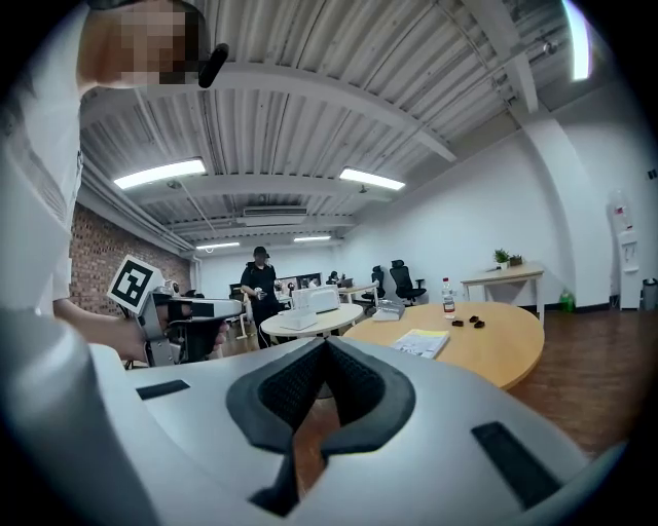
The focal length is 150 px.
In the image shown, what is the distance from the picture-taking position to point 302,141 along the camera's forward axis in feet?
6.09

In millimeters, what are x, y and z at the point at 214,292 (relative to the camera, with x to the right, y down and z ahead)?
(-3750, 1084, 4452)

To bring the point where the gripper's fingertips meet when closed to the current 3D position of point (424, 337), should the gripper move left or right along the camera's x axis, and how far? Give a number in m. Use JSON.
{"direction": "right", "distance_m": 0.424}

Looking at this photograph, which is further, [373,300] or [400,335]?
[373,300]

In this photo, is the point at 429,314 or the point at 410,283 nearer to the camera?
the point at 429,314

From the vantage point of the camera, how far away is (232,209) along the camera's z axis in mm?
3167

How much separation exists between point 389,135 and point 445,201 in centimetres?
158.6

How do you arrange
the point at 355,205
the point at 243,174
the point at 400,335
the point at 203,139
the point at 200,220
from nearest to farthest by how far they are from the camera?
the point at 400,335
the point at 203,139
the point at 243,174
the point at 200,220
the point at 355,205

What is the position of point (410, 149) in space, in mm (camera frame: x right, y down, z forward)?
(1464, -1929, 2166)

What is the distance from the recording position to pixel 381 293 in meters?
3.94

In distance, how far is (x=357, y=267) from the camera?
16.960ft

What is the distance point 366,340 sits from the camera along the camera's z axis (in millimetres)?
725

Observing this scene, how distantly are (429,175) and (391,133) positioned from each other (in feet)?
4.15

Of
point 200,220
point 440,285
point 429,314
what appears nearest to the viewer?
point 429,314

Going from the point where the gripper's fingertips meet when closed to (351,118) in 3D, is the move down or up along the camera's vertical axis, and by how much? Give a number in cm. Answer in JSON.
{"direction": "up", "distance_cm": 187.2}

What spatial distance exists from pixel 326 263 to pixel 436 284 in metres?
3.65

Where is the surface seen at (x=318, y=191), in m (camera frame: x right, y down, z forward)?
(-0.158, -1.261, 2.711)

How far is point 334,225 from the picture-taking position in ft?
15.25

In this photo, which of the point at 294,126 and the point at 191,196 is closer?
the point at 294,126

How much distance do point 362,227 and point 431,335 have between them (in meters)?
4.40

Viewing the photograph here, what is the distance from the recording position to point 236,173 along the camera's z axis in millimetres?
2180

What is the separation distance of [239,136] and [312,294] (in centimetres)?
215.8

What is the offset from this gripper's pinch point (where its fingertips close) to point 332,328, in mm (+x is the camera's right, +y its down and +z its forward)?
(48, 432, 934)

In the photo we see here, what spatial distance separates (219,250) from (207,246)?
0.87 m

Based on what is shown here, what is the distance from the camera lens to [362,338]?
75.9 cm

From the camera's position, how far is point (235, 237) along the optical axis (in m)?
4.66

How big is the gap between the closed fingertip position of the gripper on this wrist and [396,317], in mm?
989
